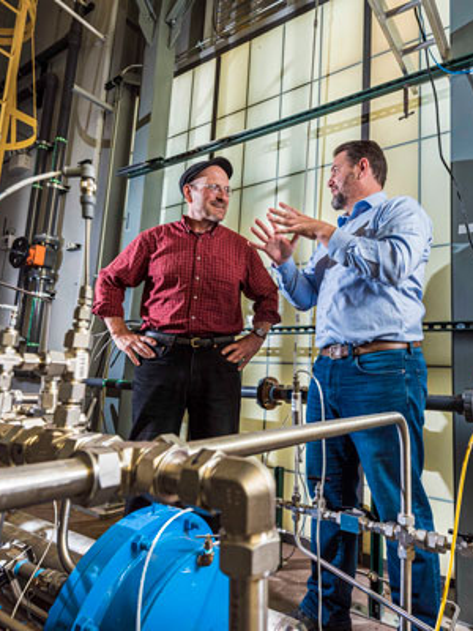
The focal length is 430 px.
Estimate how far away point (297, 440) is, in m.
0.51
